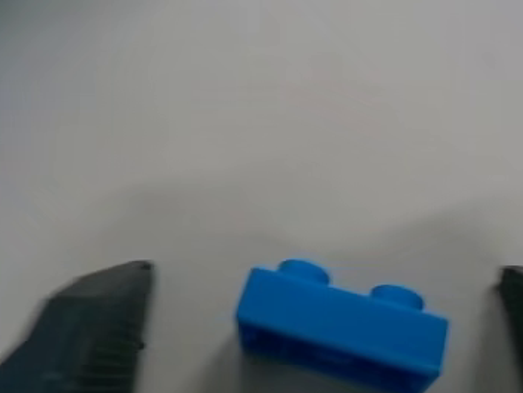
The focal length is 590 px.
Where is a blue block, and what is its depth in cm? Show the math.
Position in the image: (377, 338)
Opposite edges: (243, 295), (442, 353)
Apparent size = sqrt((442 - 243)**2 + (353 - 295)**2) = 207 px
True size ~ 3.0 cm
Distance from the camera = focal length * true size / apparent size = 590 * 3.0 / 207 = 8.6 cm
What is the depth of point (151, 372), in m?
0.10
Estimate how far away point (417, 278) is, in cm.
10.5
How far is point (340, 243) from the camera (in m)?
0.11
